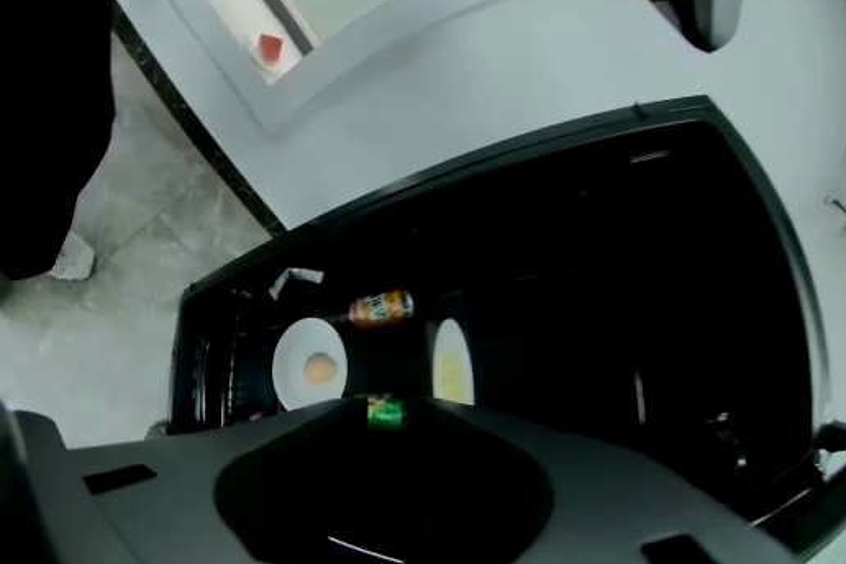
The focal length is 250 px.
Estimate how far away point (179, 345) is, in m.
0.490
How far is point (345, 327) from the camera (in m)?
0.530
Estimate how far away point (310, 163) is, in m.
0.667
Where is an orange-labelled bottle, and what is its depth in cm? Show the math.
Location: (379, 307)
Edges: (349, 314), (412, 304)
Apparent size = √((412 - 349)² + (314 - 304)²) = 64 px
True size ≈ 12.4 cm
Depth = focal length · true size / apparent size = 250 · 12.4 / 64 = 48.4 cm
